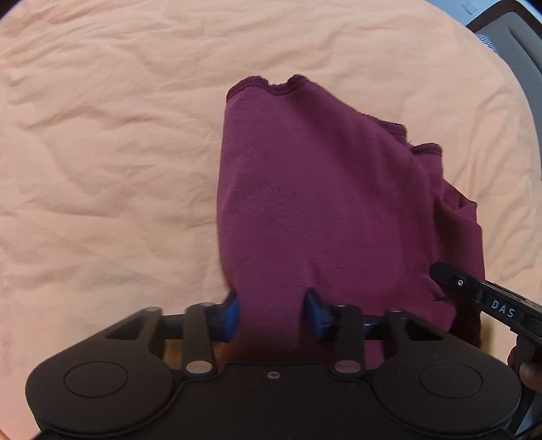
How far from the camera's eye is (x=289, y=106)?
0.176 metres

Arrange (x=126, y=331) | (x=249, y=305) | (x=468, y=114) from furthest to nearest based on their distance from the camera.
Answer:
(x=468, y=114) > (x=249, y=305) > (x=126, y=331)

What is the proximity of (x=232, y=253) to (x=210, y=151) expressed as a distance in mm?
89

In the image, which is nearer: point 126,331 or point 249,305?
point 126,331

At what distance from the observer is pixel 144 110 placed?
17.4 centimetres

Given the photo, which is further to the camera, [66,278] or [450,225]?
[450,225]

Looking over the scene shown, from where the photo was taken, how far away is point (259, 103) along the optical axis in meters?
0.164

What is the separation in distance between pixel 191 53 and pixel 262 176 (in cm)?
16.7

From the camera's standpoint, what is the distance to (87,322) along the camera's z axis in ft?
0.455

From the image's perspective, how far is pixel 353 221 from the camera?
0.598 feet

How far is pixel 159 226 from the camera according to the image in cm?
16.7

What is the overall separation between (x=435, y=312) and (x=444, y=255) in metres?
0.059

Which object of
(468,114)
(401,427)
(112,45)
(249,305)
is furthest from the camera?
(468,114)

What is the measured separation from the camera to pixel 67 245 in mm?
142

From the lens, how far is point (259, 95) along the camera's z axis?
16.5 centimetres

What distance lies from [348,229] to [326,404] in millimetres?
143

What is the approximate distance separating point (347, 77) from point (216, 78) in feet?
0.497

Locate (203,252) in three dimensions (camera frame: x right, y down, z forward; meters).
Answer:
(-0.052, 0.012, 0.174)

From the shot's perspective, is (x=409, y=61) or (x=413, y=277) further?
(x=409, y=61)

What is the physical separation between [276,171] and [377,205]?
91 mm

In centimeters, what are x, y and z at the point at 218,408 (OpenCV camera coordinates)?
(-1.3, 3.9, 4.7)

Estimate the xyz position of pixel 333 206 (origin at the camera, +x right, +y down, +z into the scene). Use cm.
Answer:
(3.9, -2.0, 17.7)

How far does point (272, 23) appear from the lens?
232 millimetres
